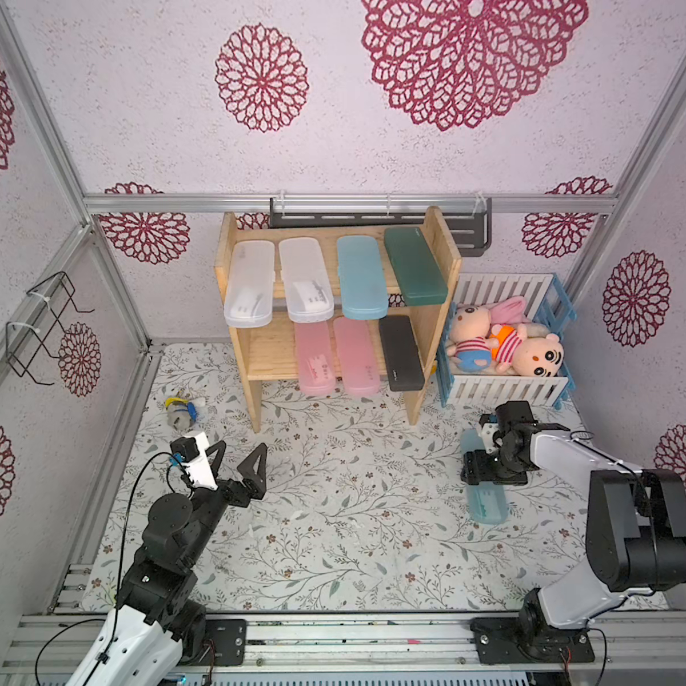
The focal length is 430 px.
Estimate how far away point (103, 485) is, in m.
0.974
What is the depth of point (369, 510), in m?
0.917
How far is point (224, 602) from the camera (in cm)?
80.2
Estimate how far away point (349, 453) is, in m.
1.009
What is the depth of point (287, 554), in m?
0.857
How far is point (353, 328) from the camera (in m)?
0.947
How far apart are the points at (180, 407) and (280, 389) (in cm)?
25.5
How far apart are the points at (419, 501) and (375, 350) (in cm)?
34.4
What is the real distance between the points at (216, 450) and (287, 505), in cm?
25.2
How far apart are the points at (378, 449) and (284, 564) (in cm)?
33.7
